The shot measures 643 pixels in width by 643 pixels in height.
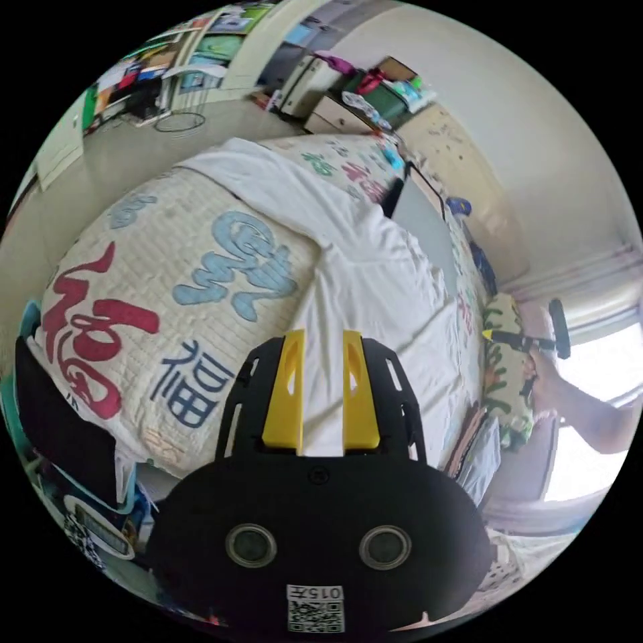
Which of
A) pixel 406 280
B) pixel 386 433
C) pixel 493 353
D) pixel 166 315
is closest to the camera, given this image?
pixel 386 433

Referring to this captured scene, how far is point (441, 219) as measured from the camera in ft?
3.914

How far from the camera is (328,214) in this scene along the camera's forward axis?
43.3 centimetres

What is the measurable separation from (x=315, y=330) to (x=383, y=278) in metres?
0.263

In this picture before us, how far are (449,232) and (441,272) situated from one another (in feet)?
2.994

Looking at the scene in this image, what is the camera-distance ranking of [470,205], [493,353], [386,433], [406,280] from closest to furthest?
1. [386,433]
2. [406,280]
3. [493,353]
4. [470,205]

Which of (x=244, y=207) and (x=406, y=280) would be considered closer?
(x=244, y=207)

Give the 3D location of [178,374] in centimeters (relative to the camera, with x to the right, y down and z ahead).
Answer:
(-20.4, 6.2, 20.8)

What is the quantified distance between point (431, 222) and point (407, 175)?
46.8cm

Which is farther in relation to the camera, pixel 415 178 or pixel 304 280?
pixel 415 178

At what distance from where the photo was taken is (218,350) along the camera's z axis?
0.248m

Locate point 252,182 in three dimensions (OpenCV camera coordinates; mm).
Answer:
(-167, -328, 326)

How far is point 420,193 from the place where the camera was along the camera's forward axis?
3.440 feet

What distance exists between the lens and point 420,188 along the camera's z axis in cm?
111.9

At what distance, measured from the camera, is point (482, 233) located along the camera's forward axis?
1753 mm

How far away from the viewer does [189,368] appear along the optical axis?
218 mm

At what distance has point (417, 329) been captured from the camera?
0.529 m

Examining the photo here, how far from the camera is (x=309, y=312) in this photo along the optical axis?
1.119 feet

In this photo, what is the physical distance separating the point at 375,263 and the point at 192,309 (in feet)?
1.429

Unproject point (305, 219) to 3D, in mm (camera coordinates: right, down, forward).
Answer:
(-49, -250, 387)

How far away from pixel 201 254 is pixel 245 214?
124 mm

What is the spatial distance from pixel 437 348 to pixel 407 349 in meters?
0.206
